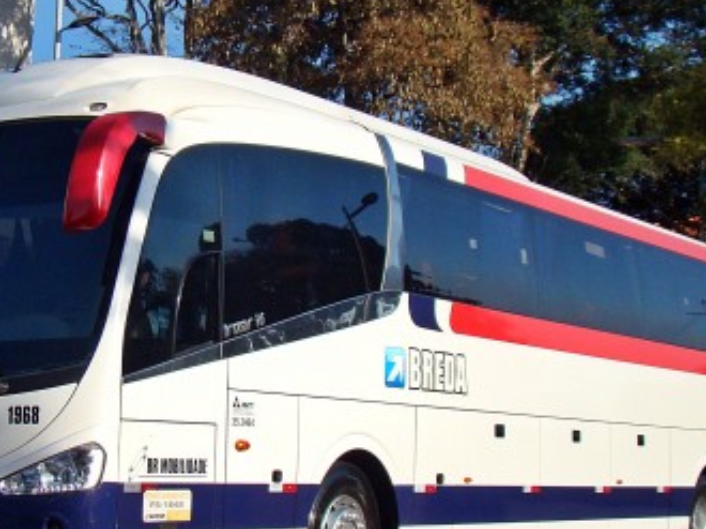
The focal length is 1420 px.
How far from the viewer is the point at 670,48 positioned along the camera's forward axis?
1614 inches

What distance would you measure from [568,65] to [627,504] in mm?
26164

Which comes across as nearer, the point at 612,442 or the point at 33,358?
the point at 33,358

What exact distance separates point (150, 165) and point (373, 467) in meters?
3.33

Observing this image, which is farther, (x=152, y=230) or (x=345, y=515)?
(x=345, y=515)

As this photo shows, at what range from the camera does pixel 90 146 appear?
24.9ft

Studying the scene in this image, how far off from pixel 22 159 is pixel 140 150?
30.5 inches

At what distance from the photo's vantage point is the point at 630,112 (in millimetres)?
39755

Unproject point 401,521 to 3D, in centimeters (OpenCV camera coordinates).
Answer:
(37, 198, 1102)

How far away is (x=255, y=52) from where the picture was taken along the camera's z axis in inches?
1092

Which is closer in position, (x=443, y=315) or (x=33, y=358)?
(x=33, y=358)

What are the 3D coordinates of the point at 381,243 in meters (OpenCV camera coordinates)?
(0.22, -0.17, 11.21)

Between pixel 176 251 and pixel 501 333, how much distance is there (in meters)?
4.63

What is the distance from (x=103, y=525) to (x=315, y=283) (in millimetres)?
2817

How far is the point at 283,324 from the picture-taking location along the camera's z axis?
991cm

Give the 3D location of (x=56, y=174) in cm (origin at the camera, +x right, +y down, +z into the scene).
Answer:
(-185, -56, 879)

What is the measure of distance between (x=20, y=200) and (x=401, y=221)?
3.73m

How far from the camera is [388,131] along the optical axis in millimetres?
12034

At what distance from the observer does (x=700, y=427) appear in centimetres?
1686

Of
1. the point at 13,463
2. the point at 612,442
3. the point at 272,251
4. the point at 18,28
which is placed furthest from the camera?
the point at 18,28

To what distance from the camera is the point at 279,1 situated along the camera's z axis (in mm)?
27827

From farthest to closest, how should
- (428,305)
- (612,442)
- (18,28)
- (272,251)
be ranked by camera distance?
(18,28), (612,442), (428,305), (272,251)

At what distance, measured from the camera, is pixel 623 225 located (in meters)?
15.9
